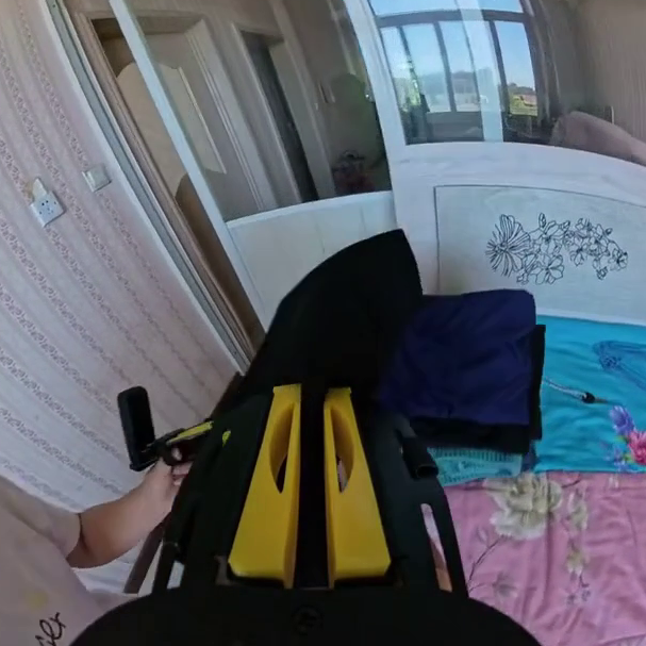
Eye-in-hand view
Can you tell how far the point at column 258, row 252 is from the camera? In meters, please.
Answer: 1.168 m
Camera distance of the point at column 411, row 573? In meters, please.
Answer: 0.047 m
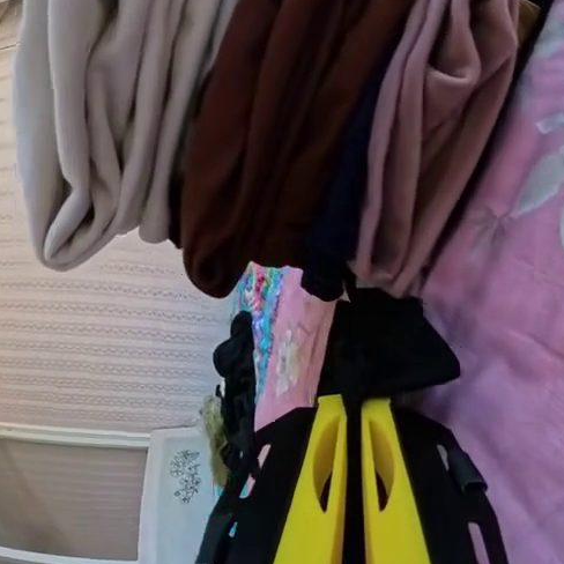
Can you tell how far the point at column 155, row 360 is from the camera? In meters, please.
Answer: 1.858 m
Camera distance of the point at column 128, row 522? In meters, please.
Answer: 1.451 m
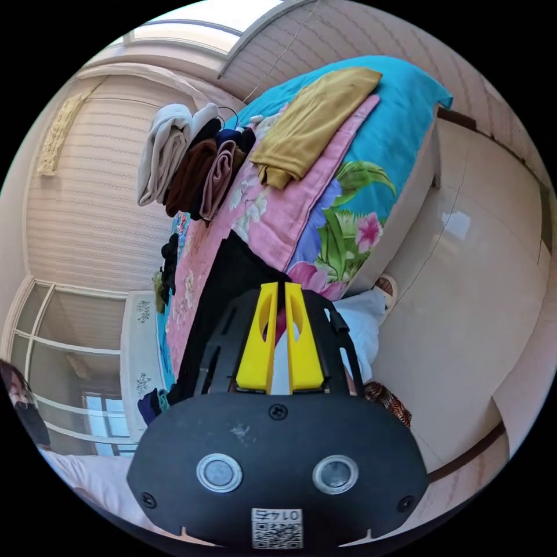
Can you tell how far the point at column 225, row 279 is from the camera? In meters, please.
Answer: 0.377 m
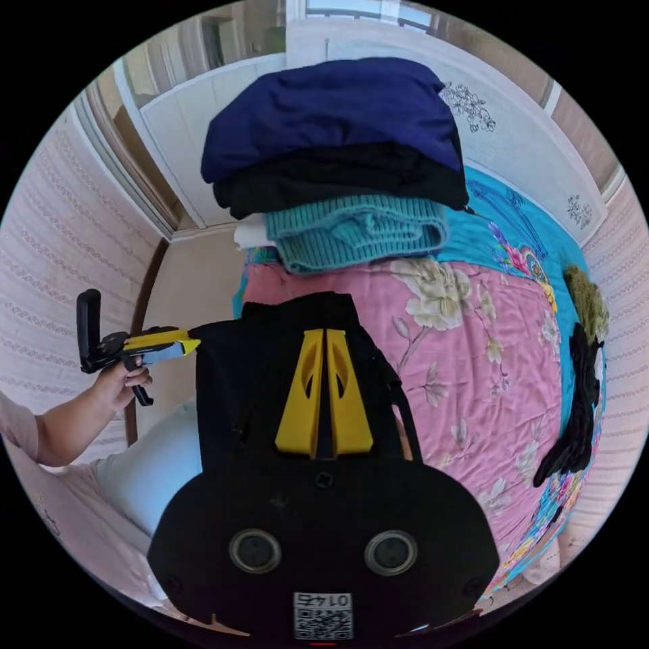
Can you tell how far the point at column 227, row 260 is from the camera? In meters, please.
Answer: 1.014 m
